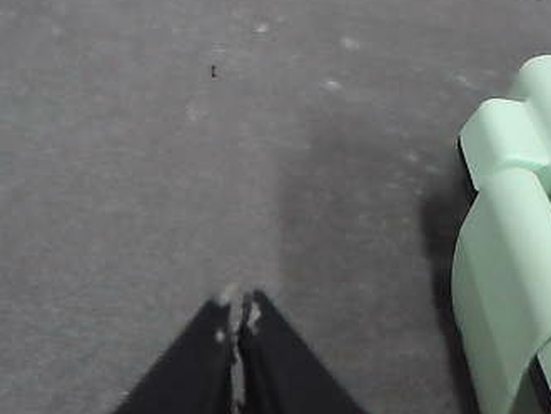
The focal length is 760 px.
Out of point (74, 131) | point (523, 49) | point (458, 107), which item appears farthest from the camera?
point (523, 49)

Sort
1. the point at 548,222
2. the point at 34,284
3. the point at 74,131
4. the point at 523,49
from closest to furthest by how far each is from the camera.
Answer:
the point at 548,222 → the point at 34,284 → the point at 74,131 → the point at 523,49

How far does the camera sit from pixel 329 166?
400 mm

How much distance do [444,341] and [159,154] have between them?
0.16 m

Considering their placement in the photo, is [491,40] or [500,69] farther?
[491,40]

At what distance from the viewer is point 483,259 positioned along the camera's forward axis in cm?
27.4

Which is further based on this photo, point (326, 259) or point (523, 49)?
point (523, 49)

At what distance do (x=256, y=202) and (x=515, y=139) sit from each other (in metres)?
0.12

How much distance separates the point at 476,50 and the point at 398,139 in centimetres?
17.3

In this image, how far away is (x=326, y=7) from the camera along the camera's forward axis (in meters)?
0.58

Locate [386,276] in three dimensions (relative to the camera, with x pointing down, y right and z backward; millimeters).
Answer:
(30, 48, -337)

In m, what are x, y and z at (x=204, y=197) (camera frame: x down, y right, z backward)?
(-0.004, -0.033, -0.357)

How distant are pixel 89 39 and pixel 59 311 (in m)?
0.23

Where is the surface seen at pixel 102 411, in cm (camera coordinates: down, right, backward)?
(6.7, -5.7, -25.5)

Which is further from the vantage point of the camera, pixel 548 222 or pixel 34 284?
pixel 34 284

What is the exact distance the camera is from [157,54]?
1.528 feet

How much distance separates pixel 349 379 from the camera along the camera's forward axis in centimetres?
28.6

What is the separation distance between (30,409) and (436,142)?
278mm

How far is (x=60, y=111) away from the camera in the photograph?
39.3 centimetres

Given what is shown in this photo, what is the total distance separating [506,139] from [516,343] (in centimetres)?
8.4

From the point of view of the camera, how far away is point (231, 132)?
1.336 feet

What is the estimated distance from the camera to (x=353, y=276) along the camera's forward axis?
0.33 m

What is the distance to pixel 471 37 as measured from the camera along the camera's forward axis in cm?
58.6
